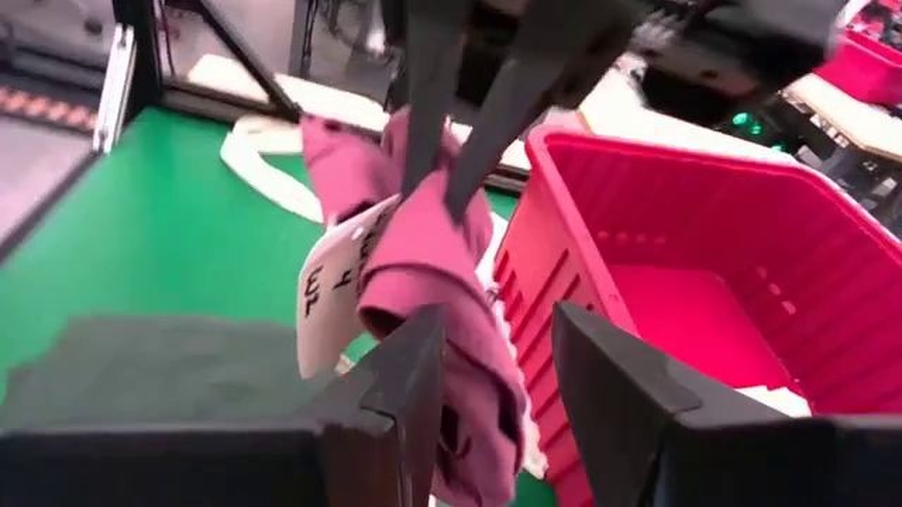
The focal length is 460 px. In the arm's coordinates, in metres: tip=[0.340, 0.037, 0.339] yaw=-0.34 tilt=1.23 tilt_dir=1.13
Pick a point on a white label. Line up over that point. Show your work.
White label: at (334, 304)
Spot straight below the gripper: (479, 352)
Error right in the picture ≈ -0.038 m
Error up in the picture ≈ 0.027 m
Picture right, in the arm's axes = (cos(yaw), sin(yaw)) = (cos(-0.34), sin(-0.34)) = (0.943, -0.333)
Picture up, in the arm's axes = (-sin(yaw), cos(yaw)) = (0.333, 0.943)
Move = error right × picture right + error up × picture up = -0.038 × (0.943, -0.333) + 0.027 × (0.333, 0.943) = (-0.027, 0.038) m
Target = tip + move = (0.340, 0.037) + (-0.027, 0.038) = (0.313, 0.075) m
Length of the move = √((-0.027)² + 0.038²) = 0.047 m
Lined up to begin with (within 0.02 m)? 0.047 ≥ 0.02, so no
